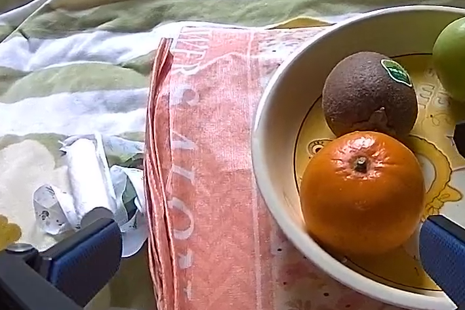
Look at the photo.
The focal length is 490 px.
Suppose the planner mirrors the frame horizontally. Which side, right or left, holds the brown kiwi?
left
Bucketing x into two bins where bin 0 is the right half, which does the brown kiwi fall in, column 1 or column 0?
column 0
